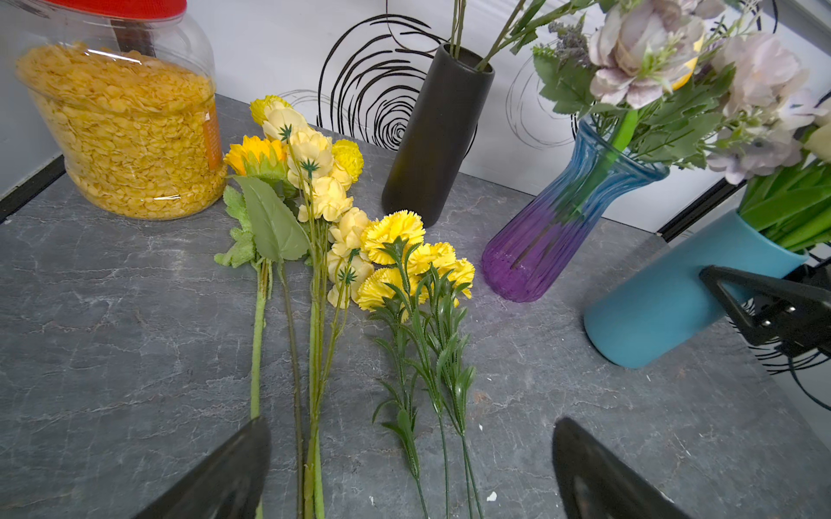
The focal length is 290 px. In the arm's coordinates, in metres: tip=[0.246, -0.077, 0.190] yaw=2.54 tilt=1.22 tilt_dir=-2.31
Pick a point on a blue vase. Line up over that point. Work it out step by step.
Blue vase: at (662, 307)
Where the gripper would land: (328, 490)
Offset right in the picture ≈ 0.351 m
Offset up in the picture ≈ 0.169 m
Picture right, in the arm's axes = (cos(yaw), sin(yaw)) = (cos(2.54), sin(2.54)) = (-0.824, 0.566)
Picture up, in the arm's axes = (-sin(yaw), cos(yaw)) = (-0.566, -0.824)
Move = offset right × picture right + offset up × picture up = 0.351 × (-0.824, 0.566) + 0.169 × (-0.566, -0.824) = (-0.385, 0.059) m
New position = tip + move = (0.246, -0.077) + (-0.385, 0.059) = (-0.139, -0.018) m
Length of the move = √((-0.385)² + 0.059²) = 0.389 m
Lined up already (within 0.02 m)? 0.389 ≥ 0.02, so no
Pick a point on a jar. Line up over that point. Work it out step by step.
Jar: at (114, 67)
Where the gripper would land: (328, 490)
Offset right in the picture ≈ -0.232 m
Offset up in the picture ≈ 0.235 m
Picture right, in the arm's axes = (cos(yaw), sin(yaw)) = (cos(2.54), sin(2.54)) = (-0.824, 0.566)
Picture up, in the arm's axes = (-sin(yaw), cos(yaw)) = (-0.566, -0.824)
Move = offset right × picture right + offset up × picture up = -0.232 × (-0.824, 0.566) + 0.235 × (-0.566, -0.824) = (0.058, -0.325) m
New position = tip + move = (0.246, -0.077) + (0.058, -0.325) = (0.304, -0.402) m
Length of the move = √(0.058² + (-0.325)²) = 0.330 m
Lined up already (within 0.02 m)? 0.330 ≥ 0.02, so no
